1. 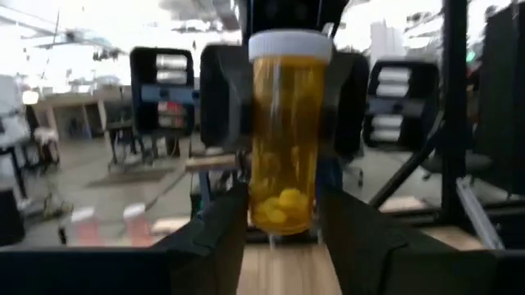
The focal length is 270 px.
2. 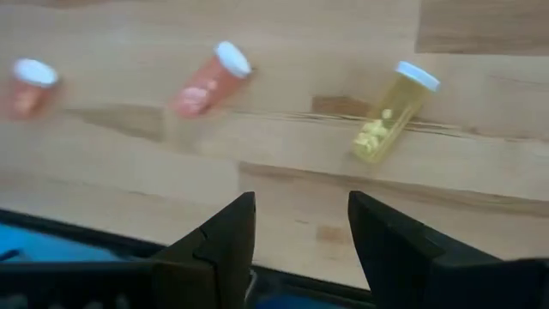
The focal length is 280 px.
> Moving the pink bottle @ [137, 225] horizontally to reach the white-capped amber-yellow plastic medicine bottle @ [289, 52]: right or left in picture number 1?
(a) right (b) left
a
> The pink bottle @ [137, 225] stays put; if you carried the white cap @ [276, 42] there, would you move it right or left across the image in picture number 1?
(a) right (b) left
b
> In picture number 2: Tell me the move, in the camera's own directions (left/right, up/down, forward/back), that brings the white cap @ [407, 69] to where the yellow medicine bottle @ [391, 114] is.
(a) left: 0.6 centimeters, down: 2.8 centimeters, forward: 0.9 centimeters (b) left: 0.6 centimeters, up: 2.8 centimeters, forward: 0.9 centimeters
a
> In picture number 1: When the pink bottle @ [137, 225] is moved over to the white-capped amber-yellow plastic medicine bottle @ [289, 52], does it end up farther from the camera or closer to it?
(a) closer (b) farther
a
